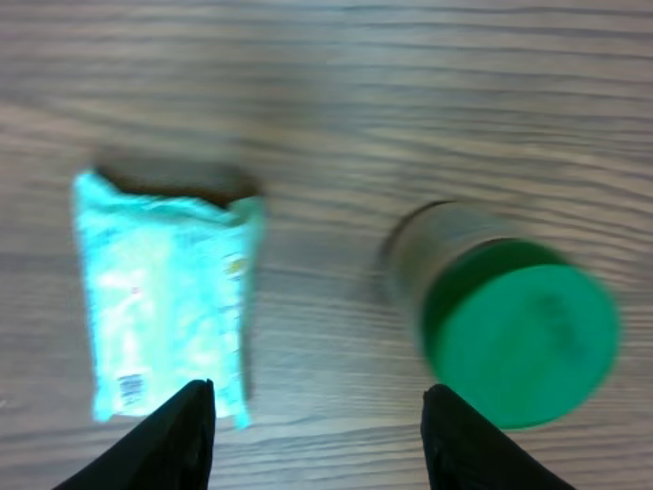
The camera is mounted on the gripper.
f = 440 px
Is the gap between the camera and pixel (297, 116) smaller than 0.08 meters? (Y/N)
N
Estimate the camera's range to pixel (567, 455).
28.4 centimeters
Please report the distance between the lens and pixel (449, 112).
20.3 centimeters
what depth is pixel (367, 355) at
24.4 centimeters
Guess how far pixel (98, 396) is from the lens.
21.5 centimeters
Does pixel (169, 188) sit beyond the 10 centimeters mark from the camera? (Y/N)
Y
